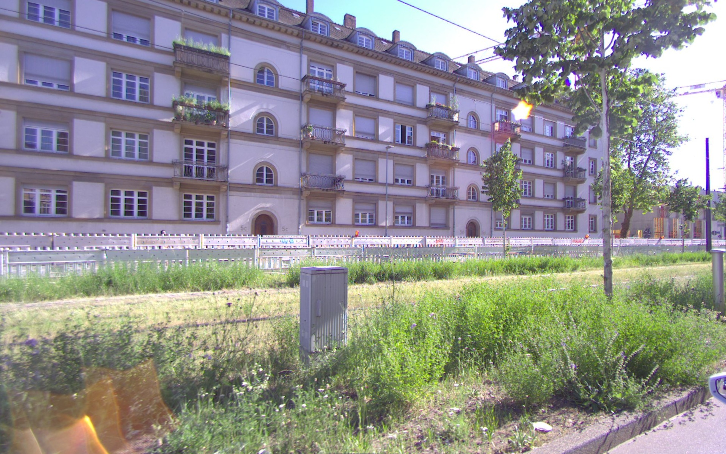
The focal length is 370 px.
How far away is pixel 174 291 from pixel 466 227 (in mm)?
28209

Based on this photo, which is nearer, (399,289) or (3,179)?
(399,289)

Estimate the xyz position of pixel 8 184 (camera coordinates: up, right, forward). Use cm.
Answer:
(213, -1753, 1830)

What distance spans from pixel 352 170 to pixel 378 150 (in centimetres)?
273

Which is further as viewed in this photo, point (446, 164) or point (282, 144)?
point (446, 164)

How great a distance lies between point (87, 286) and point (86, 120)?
14.7m

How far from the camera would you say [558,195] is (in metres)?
40.1

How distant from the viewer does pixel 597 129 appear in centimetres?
533

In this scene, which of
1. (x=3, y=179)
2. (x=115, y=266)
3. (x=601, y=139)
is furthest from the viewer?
(x=3, y=179)

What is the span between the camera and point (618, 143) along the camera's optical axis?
48358mm

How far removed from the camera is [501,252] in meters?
18.6

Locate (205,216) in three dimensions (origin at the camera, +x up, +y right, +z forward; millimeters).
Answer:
(802, -9832, 22880)

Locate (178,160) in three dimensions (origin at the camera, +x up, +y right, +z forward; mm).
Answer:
(3913, -10946, 21797)

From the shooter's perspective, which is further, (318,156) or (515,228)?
(515,228)

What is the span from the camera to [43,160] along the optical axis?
62.1 feet

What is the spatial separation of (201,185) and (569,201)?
38.0 meters

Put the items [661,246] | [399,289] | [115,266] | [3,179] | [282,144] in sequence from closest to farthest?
1. [399,289]
2. [115,266]
3. [3,179]
4. [282,144]
5. [661,246]

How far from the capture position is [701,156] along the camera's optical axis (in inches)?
1237

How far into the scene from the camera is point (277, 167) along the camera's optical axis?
24.9 metres

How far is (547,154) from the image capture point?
1562 inches

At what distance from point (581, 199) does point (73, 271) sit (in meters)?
45.8

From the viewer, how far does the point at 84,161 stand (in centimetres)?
1975

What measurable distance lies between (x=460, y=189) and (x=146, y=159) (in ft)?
79.1
